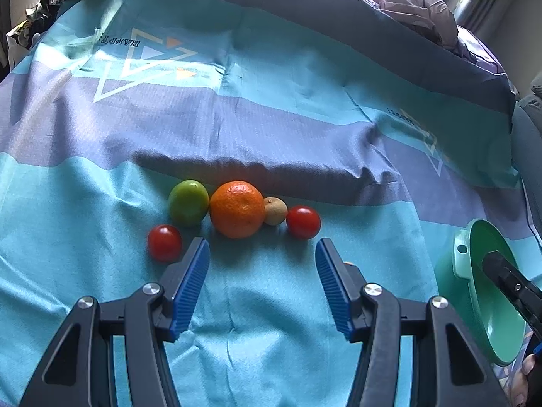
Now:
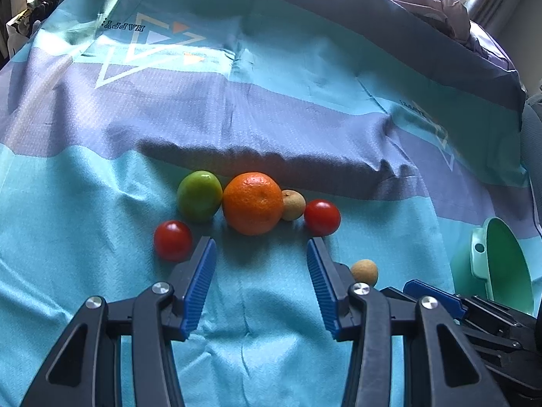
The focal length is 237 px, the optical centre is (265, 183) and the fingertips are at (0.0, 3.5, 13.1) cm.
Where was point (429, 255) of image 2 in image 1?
[411, 257]
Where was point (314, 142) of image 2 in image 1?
[297, 152]
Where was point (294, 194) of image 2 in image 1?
[276, 201]
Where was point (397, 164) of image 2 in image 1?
[379, 170]
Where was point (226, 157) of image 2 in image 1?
[213, 167]
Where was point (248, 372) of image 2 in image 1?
[232, 364]
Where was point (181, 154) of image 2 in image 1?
[172, 165]
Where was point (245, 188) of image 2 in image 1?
[228, 195]
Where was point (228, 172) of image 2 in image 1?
[214, 181]
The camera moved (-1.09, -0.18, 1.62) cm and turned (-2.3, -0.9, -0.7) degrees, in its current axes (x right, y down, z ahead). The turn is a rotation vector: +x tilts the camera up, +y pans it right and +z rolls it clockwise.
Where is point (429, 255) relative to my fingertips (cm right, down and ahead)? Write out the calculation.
Match in image 1: (411, 257)
Lens distortion: too large to triangulate
Estimated depth ≈ 18.9 cm
Right of the camera ≈ 16.5 cm
Down from the camera ≈ 7.3 cm
Offset = (right, down, depth) - fingertips = (16.5, 7.3, 18.9) - (0.0, 3.5, 13.1) = (16.5, 3.8, 5.8) cm
Between the fingers? no
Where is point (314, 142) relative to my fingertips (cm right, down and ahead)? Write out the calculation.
Match in image 1: (297, 152)
Lens distortion: small
Without the rotation = (297, 152) rotated by (2.3, 0.9, 0.7) degrees = (301, 143)
Disparity in x = 301 - 314 = -13 px
Pixels from centre = 301 - 265 = 36 px
Depth = (focal length × move right - pixels from centre × move ahead) / disparity = (237 × (-1.09) - 36 × 1.62) / (-13) = (-258.33 - 58.32) / (-13) = -316.65 / (-13) = 24.4 cm
Right of the camera ≈ 5.1 cm
Down from the camera ≈ -4.4 cm
Offset = (right, down, depth) - fingertips = (5.1, -4.4, 24.4) - (0.0, 3.5, 13.1) = (5.1, -7.9, 11.3) cm
Between the fingers? no
